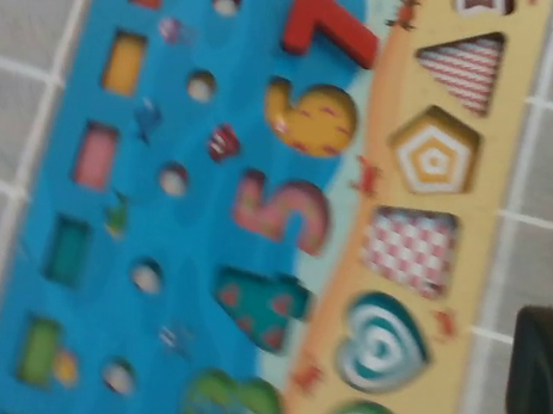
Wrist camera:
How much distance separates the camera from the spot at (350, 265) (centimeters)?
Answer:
~28.5 cm
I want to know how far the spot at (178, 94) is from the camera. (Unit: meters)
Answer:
~0.302 m
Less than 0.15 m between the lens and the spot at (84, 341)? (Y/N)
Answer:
N
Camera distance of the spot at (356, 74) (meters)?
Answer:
~0.301 m
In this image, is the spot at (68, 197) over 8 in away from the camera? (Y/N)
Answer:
Y
